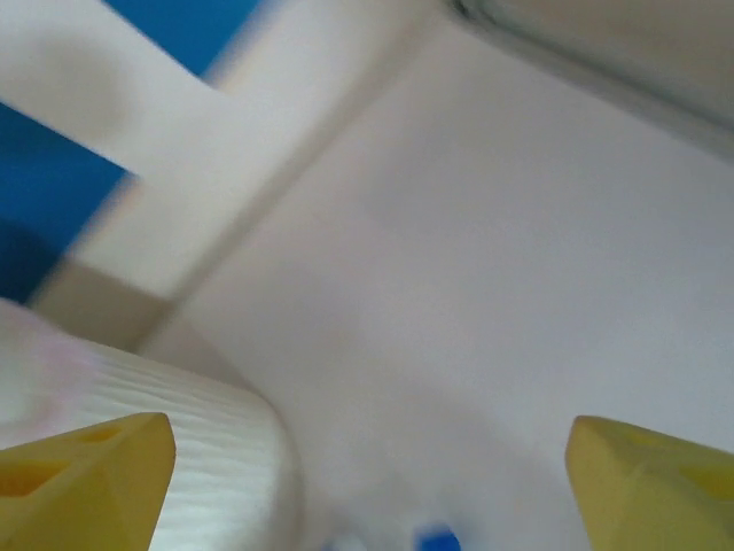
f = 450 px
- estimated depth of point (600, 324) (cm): 28.8
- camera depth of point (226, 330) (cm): 49.7
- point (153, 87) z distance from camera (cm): 44.1
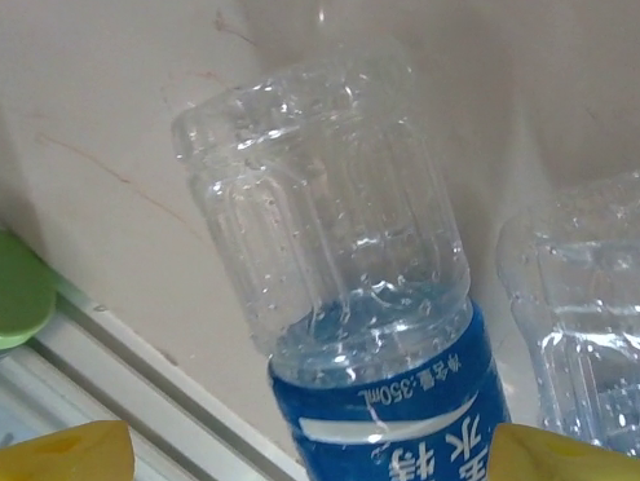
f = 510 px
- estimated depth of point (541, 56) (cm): 14.2
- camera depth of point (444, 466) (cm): 12.3
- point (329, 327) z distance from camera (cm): 12.5
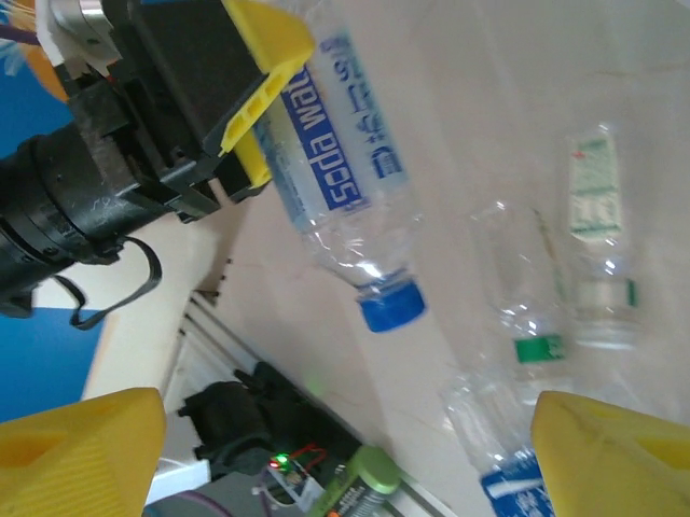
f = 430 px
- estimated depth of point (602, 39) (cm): 36.3
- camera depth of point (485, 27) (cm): 43.7
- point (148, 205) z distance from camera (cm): 17.6
